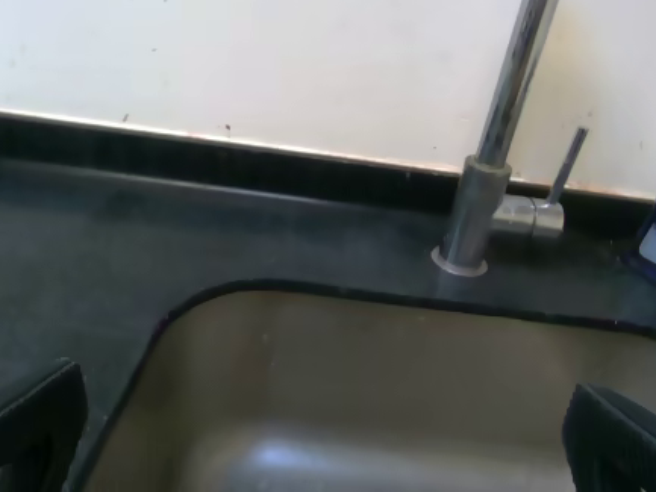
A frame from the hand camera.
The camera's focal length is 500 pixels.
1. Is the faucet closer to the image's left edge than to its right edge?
No
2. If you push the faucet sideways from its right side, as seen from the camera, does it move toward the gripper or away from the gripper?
Toward the gripper
